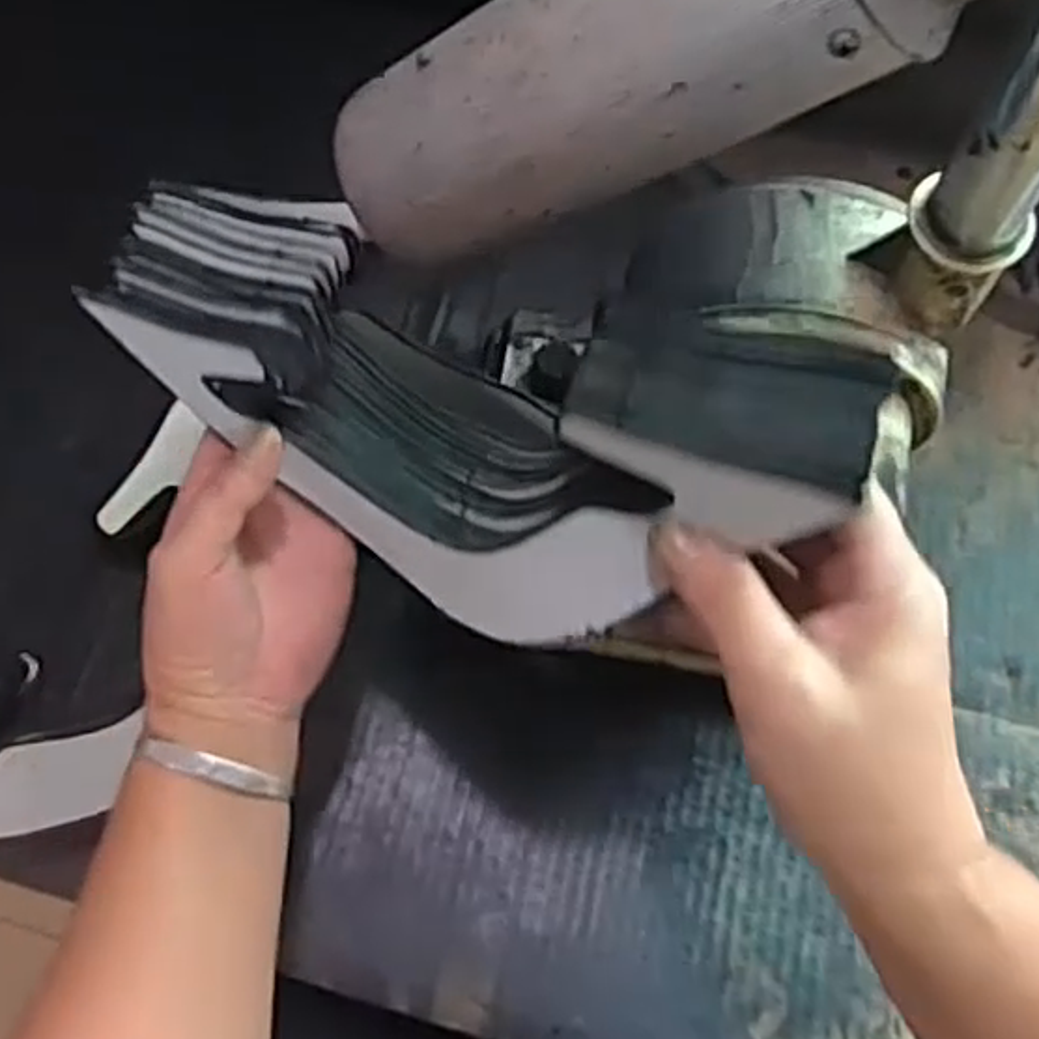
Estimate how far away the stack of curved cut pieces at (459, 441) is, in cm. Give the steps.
Edge pixels: (131, 361), (942, 355)
Physical size ≈ 27.4 cm
Size in the image = √((942 − 131)² + (361 − 355)²) = 811 px
Focal length ≈ 1180 px
Depth = focal length × physical size ÷ size in the image = 1180 × 27.4 ÷ 811 = 39.9 cm
